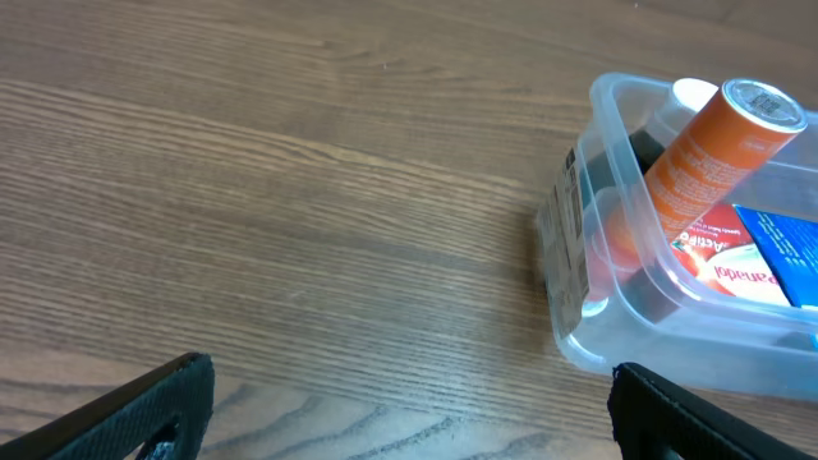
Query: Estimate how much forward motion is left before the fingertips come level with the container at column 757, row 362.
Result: About 8.1 cm
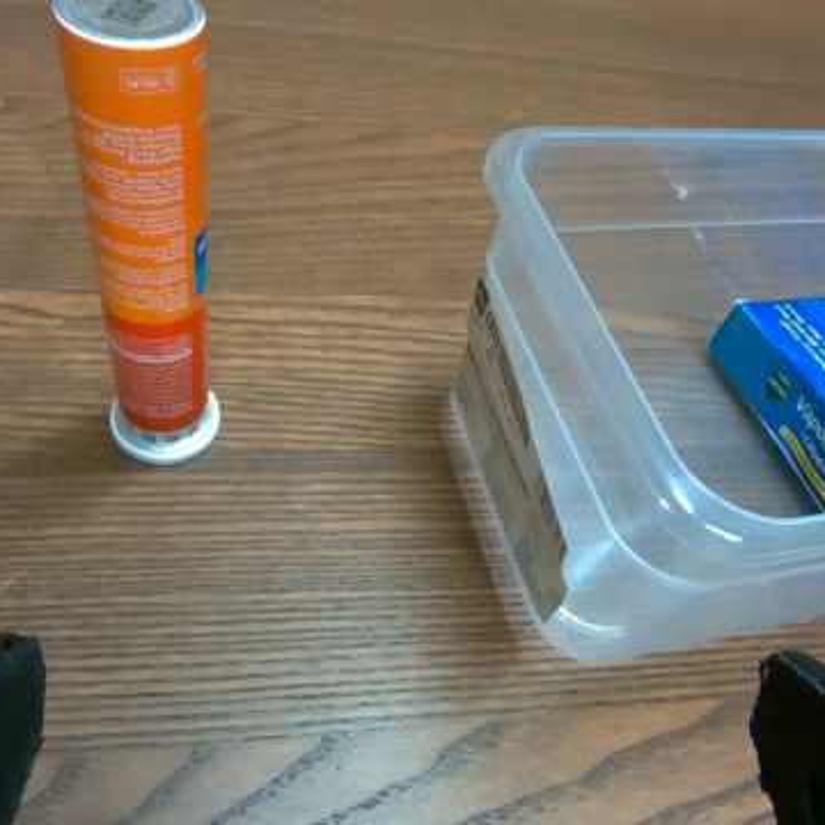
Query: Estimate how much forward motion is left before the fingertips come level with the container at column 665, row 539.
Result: About 6.0 cm
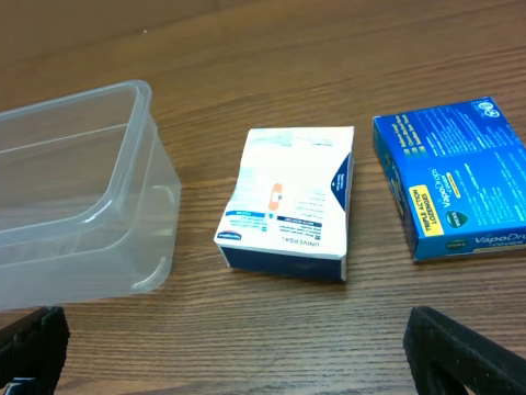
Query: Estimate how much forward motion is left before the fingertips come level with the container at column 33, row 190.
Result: About 24.0 cm
